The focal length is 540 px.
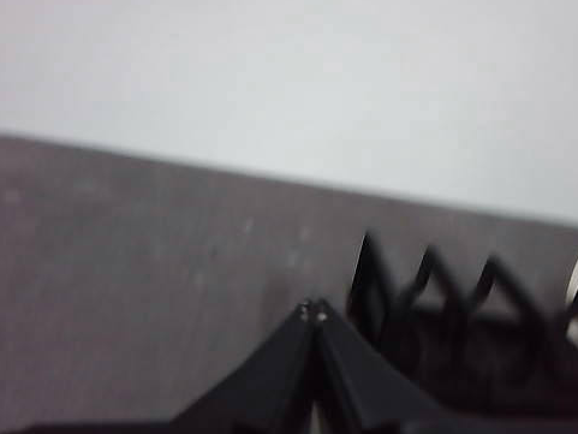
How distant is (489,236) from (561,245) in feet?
0.335

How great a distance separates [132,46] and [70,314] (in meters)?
0.426

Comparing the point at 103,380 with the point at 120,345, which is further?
the point at 120,345

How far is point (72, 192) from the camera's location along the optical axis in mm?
615

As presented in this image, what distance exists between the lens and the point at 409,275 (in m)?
0.562

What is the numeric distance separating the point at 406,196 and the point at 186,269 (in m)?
0.423

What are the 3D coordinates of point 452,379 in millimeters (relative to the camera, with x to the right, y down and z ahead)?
(112, 111, 373)

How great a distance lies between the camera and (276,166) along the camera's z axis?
2.574 ft

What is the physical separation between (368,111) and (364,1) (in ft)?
0.468

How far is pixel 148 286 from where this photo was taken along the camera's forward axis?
458mm

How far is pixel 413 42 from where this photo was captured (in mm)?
712

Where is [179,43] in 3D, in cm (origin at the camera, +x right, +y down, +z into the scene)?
(-14.1, -22.5, 71.2)

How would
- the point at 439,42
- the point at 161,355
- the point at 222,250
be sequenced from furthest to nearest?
the point at 439,42
the point at 222,250
the point at 161,355

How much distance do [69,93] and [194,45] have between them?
0.181 metres

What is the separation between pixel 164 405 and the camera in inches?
13.23

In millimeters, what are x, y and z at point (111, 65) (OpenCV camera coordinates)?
(-232, -198, 724)

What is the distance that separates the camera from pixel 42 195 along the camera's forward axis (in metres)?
0.594

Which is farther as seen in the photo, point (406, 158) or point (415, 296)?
point (406, 158)

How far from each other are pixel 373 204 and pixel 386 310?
0.411m

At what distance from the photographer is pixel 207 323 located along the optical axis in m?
0.422

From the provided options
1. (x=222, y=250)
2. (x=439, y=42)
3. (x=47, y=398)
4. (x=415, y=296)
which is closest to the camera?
(x=47, y=398)

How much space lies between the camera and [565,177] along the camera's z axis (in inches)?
31.46

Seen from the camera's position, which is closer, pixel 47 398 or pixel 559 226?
pixel 47 398
